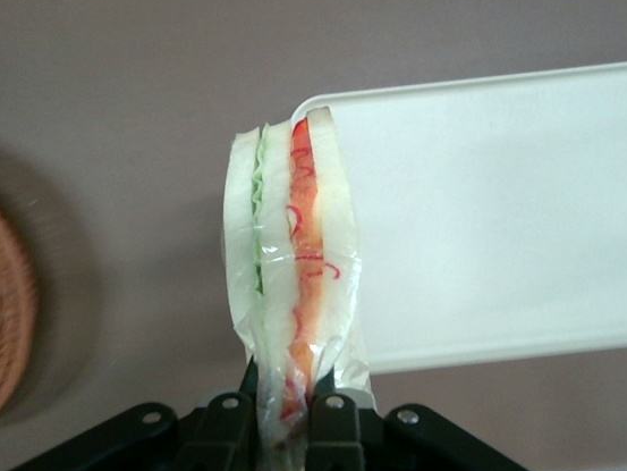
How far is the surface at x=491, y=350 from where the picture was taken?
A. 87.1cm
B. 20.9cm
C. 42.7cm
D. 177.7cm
C
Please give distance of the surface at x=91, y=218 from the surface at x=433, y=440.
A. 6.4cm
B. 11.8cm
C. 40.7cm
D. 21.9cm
C
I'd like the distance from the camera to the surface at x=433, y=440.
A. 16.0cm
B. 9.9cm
B
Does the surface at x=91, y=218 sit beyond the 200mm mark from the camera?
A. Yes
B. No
A
